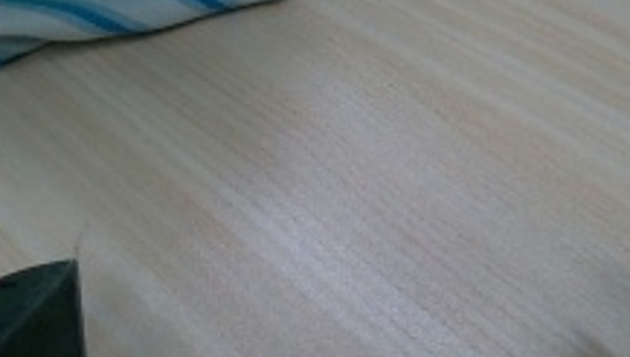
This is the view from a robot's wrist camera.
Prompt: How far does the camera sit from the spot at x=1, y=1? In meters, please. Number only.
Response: 0.133

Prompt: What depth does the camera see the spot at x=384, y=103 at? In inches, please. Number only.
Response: 5.2

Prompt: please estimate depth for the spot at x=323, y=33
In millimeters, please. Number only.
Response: 142

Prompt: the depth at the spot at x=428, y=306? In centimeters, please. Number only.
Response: 10.7

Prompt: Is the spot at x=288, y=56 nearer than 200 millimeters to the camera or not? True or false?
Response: True

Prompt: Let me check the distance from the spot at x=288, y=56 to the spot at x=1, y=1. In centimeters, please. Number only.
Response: 6.1

